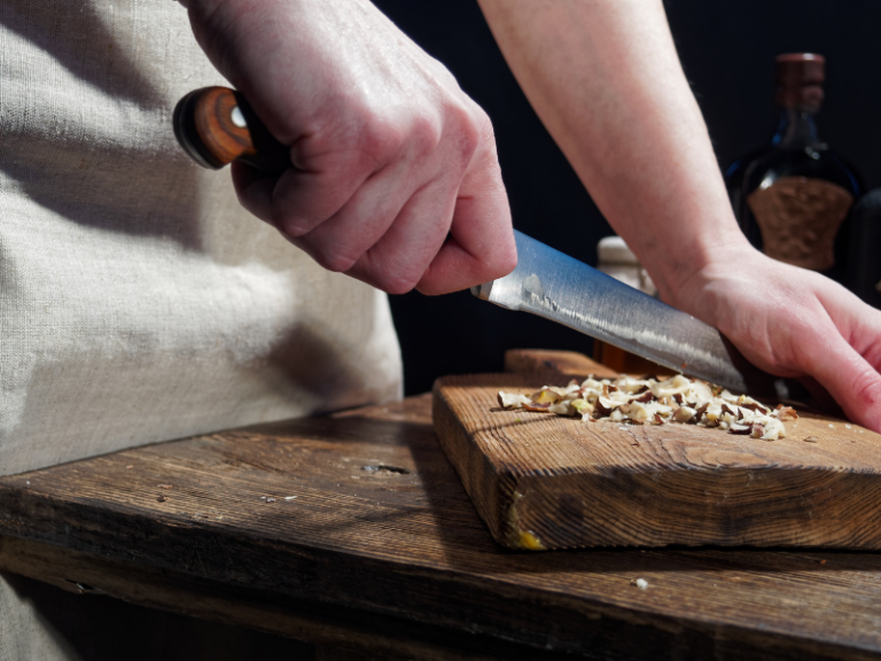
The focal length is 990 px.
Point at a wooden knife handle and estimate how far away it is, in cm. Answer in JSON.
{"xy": [226, 132], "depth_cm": 33.0}
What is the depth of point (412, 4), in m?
0.961
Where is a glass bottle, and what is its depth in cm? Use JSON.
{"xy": [796, 179], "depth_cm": 76.0}
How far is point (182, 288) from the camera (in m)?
0.469
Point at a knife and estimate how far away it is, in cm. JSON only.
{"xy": [517, 289], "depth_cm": 46.0}
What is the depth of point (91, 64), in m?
0.427
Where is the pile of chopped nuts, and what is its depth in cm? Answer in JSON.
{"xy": [657, 404], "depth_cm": 44.3}
